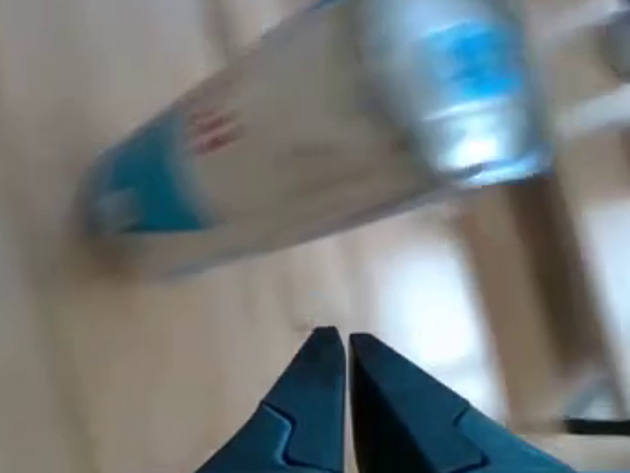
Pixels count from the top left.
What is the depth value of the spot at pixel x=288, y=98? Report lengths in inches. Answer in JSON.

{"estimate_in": 5.0}

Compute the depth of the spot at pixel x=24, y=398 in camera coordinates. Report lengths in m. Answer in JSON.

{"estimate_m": 0.174}

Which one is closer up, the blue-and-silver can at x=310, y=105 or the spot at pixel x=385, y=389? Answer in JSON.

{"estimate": "spot at pixel x=385, y=389"}

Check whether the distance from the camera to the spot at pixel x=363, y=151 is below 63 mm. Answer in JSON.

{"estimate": false}

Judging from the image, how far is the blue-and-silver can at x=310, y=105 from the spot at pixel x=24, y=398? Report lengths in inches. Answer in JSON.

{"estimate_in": 4.9}

